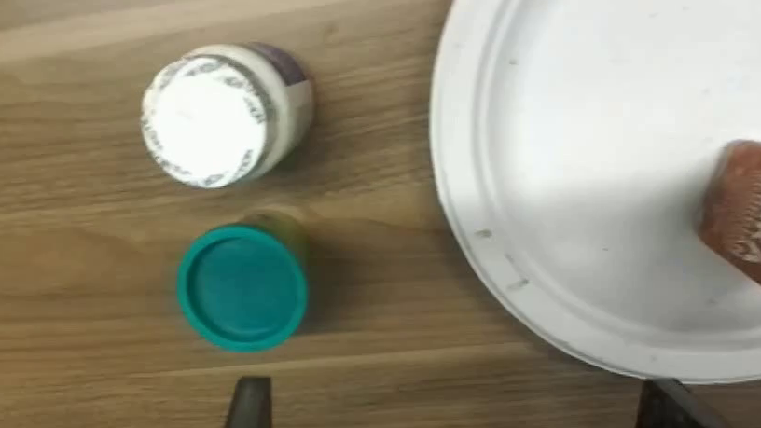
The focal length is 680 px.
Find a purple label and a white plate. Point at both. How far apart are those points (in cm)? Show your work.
Purple label: pixel (281, 63), depth ≈ 24.2 cm
White plate: pixel (612, 68), depth ≈ 26.2 cm
Gap across the image ≈ 12.6 cm
Depth gap = 26.2 − 24.2 = 2.0 cm
Distance = √(gap across the image² + depth gap²) = √(12.6² + 2.0²) = 12.8 cm
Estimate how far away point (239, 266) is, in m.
0.26
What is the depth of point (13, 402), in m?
0.36
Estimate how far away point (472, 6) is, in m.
0.24
